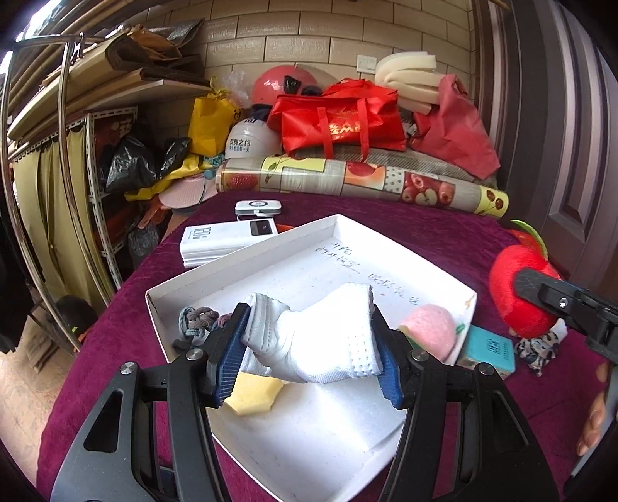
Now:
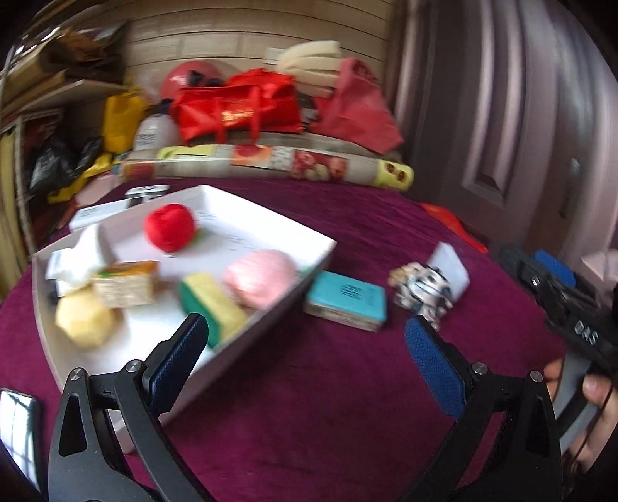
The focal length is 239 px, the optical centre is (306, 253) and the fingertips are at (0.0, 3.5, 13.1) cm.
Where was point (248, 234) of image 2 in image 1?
[391, 275]
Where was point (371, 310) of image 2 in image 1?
[507, 364]
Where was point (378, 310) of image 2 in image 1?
[512, 364]
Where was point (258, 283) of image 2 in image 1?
[434, 344]
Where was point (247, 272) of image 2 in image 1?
[423, 332]
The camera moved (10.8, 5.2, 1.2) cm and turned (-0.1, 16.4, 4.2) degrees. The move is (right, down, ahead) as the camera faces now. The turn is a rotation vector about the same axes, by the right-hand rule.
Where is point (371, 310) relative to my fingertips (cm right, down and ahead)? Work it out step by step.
Same point in image 1: (507, 364)
Lens distortion: too large to triangulate
Depth by eye ~ 21.0 cm
Right of the camera ~ 6.0 cm
Down from the camera ~ 5.3 cm
From the fingertips = (right, down, depth) - fingertips = (6.0, 5.3, 21.0) - (0.0, 3.5, 13.1) = (6.0, 1.8, 7.9) cm
Would the fingertips close on that exact spot? no
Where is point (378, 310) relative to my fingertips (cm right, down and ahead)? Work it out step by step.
Same point in image 1: (512, 364)
Lens distortion: too large to triangulate
Depth by eye ~ 21.0 cm
Right of the camera ~ 6.7 cm
Down from the camera ~ 5.3 cm
From the fingertips = (right, down, depth) - fingertips = (6.7, 5.3, 21.0) - (0.0, 3.5, 13.1) = (6.7, 1.8, 7.9) cm
Would the fingertips close on that exact spot? no
